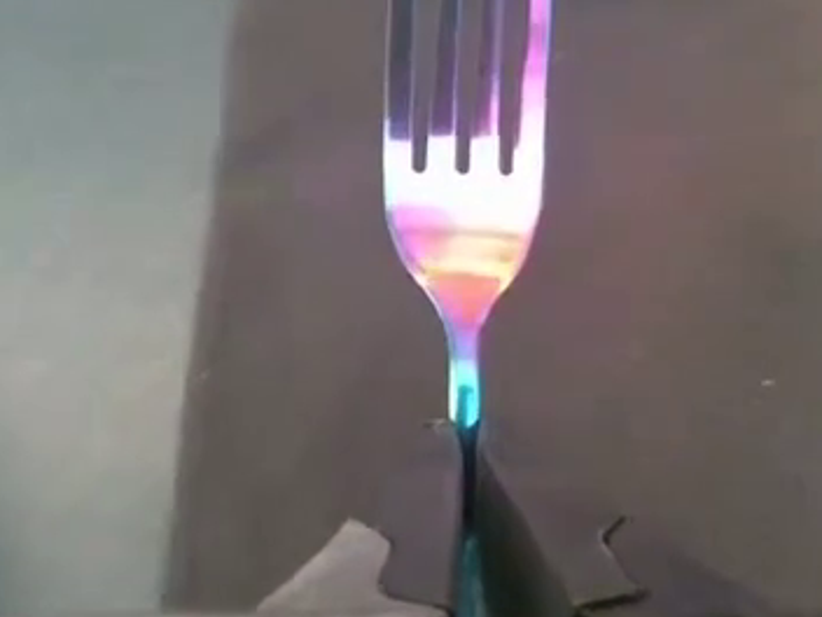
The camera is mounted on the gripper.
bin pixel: no bin in view
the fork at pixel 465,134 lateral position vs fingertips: left 0.2 centimeters
